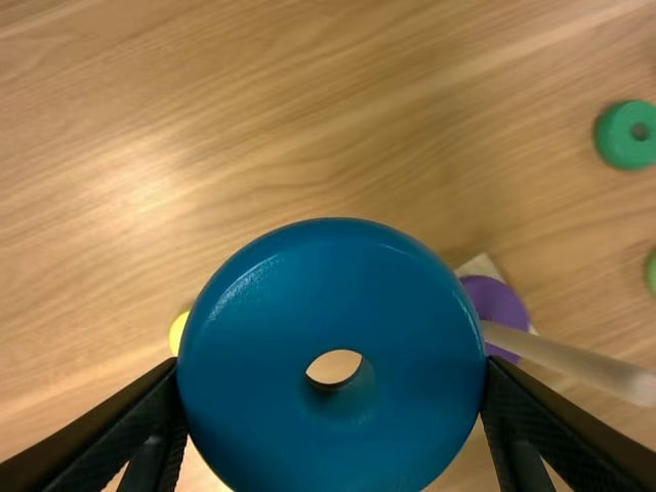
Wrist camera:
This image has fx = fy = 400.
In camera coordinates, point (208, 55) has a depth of 32.8 cm.
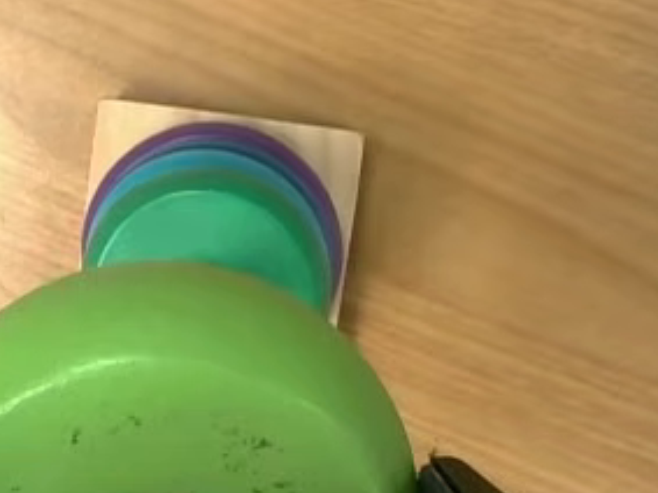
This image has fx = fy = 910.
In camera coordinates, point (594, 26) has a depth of 30.1 cm.
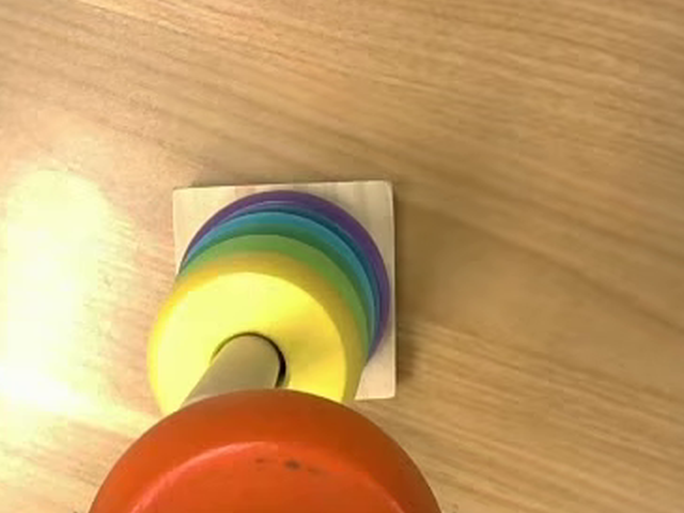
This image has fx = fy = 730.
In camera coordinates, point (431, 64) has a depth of 29.0 cm.
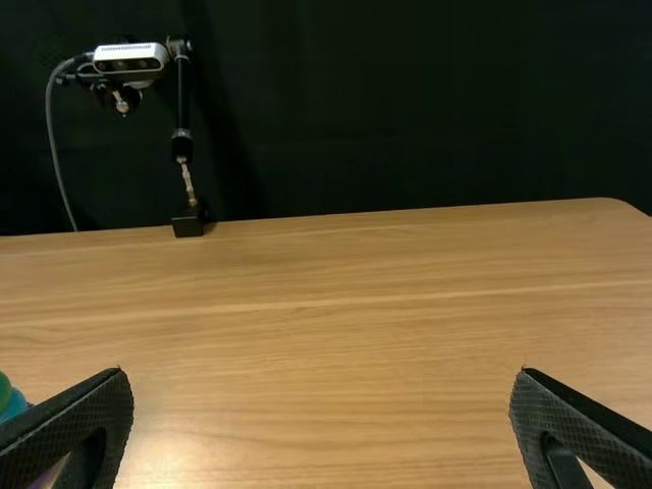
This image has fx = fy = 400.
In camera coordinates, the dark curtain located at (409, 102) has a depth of 69.2 cm.
